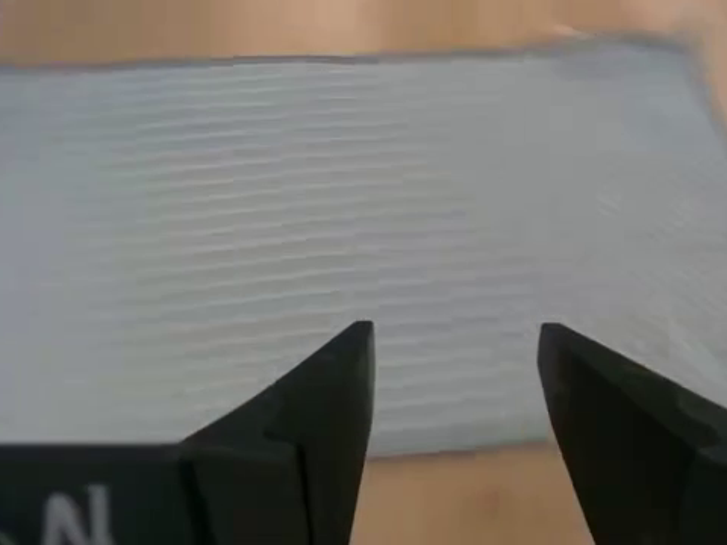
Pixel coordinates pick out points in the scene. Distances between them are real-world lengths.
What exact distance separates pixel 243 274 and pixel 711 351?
0.589 ft

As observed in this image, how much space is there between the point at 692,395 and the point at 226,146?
0.194m

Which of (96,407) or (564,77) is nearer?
(96,407)

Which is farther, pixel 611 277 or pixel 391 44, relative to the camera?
pixel 391 44

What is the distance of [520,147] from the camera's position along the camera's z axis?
21.2cm

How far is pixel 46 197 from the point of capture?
0.671ft

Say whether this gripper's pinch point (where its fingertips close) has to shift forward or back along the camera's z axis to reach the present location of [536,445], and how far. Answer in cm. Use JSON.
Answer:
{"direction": "forward", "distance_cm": 5.6}

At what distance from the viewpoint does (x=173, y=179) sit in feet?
0.681

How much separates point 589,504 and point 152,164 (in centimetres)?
20.0

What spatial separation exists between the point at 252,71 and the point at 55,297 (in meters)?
0.126

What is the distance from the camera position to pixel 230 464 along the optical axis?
0.052 meters

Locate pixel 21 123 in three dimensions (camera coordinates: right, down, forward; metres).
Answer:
(-0.144, -0.063, 0.218)

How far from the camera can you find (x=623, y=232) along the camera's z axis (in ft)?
0.641

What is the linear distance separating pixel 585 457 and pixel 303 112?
0.184 metres

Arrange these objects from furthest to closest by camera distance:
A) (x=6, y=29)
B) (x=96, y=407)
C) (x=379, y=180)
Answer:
(x=6, y=29), (x=379, y=180), (x=96, y=407)

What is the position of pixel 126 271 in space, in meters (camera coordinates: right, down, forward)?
(-0.089, 0.000, 0.192)

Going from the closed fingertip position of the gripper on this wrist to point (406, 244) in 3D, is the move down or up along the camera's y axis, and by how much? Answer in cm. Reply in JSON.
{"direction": "up", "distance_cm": 3.0}

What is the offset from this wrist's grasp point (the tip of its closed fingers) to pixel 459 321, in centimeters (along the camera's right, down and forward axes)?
(1.7, 0.0, 7.4)

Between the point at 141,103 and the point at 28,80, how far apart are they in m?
0.052

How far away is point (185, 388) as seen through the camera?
0.175m

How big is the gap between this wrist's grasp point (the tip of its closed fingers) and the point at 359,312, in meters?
0.079

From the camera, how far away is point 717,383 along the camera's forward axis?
0.171 metres

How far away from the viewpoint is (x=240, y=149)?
8.38 inches

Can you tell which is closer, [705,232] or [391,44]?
[705,232]

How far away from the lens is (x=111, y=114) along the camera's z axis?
0.721ft

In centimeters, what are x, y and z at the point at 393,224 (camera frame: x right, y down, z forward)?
(1.2, -1.9, 19.8)

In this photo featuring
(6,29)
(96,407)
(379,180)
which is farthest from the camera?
(6,29)
